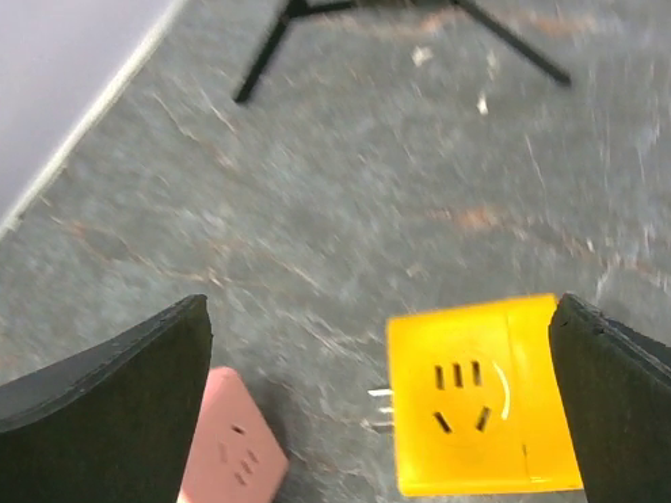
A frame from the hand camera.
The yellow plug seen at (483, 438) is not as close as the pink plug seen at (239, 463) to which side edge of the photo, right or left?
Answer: Left.
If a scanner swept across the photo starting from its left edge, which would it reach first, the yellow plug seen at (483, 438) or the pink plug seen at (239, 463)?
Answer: The pink plug.
